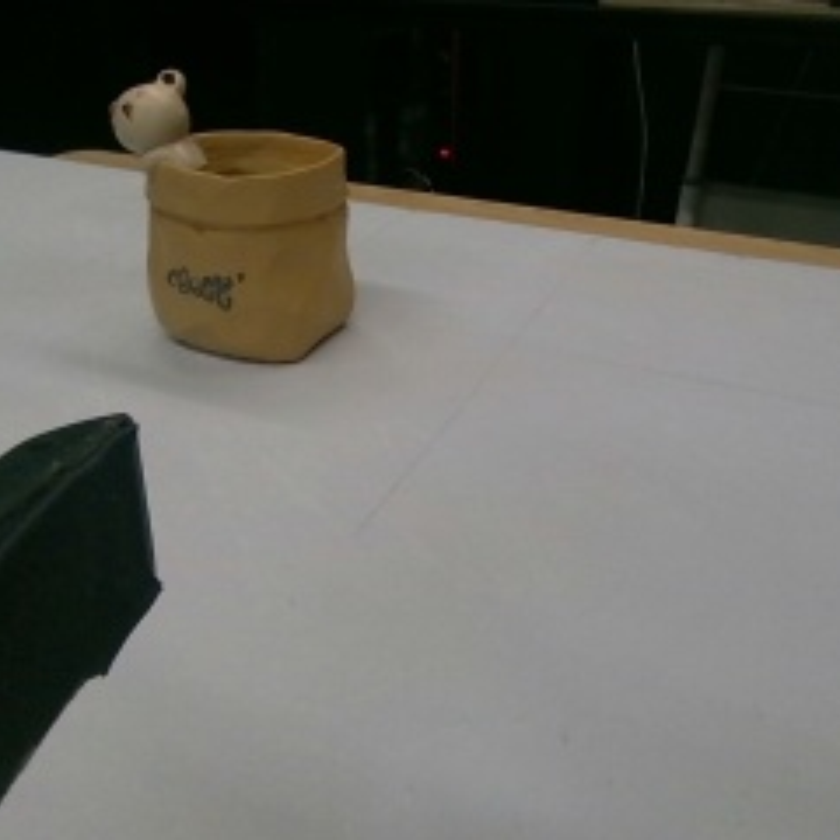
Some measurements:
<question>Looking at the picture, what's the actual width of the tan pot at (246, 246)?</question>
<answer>Roughly 77 millimeters.</answer>
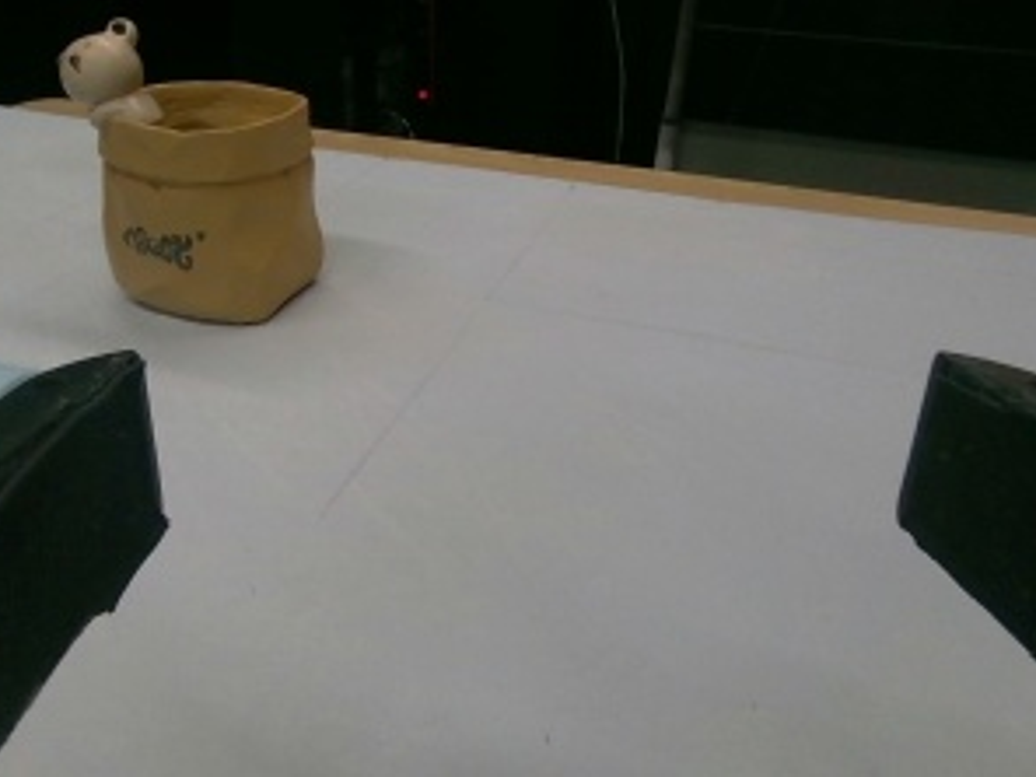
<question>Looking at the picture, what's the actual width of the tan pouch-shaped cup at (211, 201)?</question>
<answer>Roughly 78 millimeters.</answer>
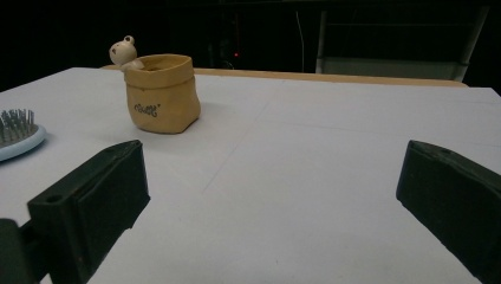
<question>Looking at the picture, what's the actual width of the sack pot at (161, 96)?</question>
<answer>Roughly 77 millimeters.</answer>
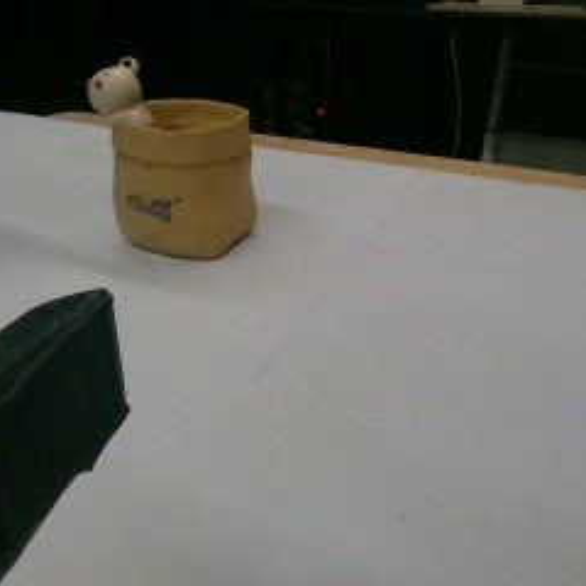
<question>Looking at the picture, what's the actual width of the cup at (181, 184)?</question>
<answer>Roughly 78 millimeters.</answer>
